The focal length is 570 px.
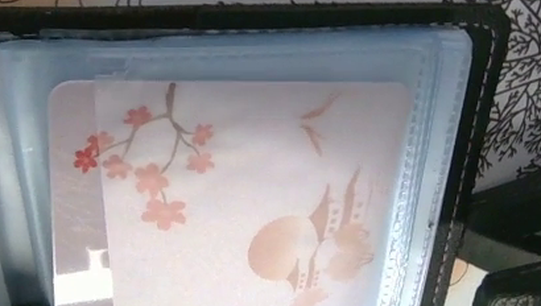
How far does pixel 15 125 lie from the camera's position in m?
0.080

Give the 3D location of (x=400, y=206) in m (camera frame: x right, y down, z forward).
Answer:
(0.024, 0.010, 0.105)

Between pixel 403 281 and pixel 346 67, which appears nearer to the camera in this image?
pixel 346 67

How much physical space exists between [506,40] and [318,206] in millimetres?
49

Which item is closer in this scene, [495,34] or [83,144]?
[83,144]

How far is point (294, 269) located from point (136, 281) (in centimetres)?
2.7

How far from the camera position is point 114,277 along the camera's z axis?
9.0 cm

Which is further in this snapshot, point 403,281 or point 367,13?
point 403,281

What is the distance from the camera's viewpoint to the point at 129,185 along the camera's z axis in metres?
0.084

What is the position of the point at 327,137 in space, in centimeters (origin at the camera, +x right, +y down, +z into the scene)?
(0.9, -0.2, 9.2)

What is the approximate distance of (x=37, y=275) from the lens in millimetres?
90

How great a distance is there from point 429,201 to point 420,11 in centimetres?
3.6

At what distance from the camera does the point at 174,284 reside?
93 mm

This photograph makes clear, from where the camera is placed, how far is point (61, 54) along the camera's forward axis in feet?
0.253

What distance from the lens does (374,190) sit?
0.330 ft

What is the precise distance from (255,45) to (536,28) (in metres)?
0.059

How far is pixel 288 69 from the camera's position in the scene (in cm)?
8.7

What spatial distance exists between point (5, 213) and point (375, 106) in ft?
0.194

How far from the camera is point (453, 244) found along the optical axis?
0.401ft

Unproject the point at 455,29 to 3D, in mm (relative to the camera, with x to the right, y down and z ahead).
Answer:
(33, -22, 99)
